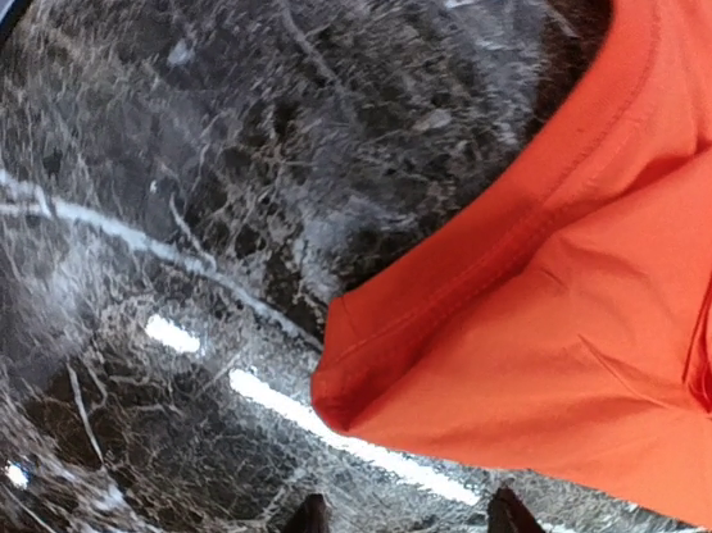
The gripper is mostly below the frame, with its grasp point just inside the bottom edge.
Projected onto the approach axis, the distance from the fingertips to the orange fabric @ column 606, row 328 comes to 70 mm.
For a straight-on approach to the orange fabric, shift the end effector 75 mm to the right and 8 mm up.
